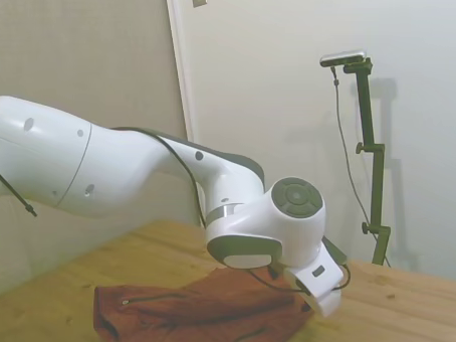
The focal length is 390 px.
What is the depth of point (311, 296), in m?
0.607
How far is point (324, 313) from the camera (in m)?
0.636
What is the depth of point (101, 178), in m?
0.428
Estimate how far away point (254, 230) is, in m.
0.541
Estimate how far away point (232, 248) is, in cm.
54.4
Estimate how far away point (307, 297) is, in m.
0.671
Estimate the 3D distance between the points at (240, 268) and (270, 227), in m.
0.088
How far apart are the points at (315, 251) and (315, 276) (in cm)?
4.0
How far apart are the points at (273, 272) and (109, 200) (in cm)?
44.8
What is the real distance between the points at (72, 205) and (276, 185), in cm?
26.3
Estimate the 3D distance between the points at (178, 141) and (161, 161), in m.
0.050
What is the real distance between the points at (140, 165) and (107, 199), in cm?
5.6
